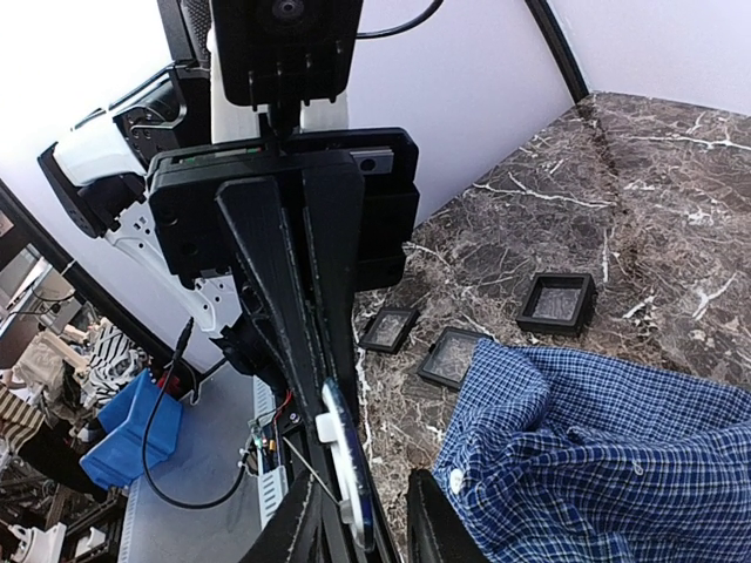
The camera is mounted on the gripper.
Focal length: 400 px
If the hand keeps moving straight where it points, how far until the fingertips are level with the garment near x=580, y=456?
Around 0.018 m.
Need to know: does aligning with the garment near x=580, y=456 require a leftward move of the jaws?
No.
